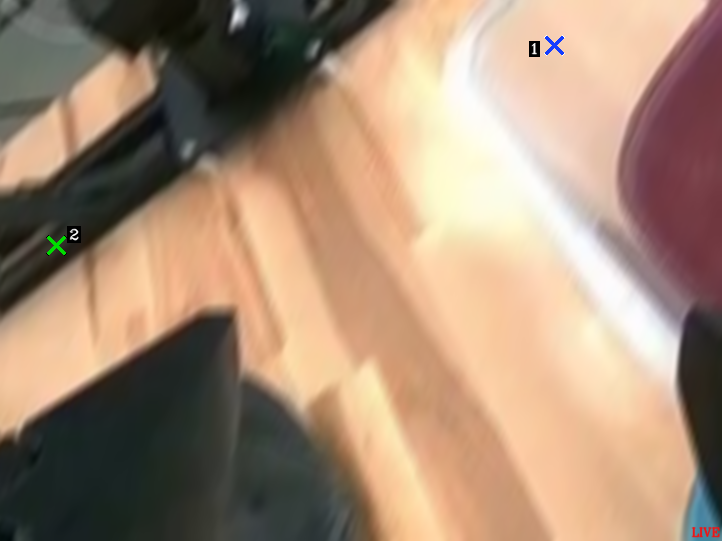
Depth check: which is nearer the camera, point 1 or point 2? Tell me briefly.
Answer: Looks like point 1.
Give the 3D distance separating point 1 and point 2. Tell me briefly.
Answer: About 382 mm apart.
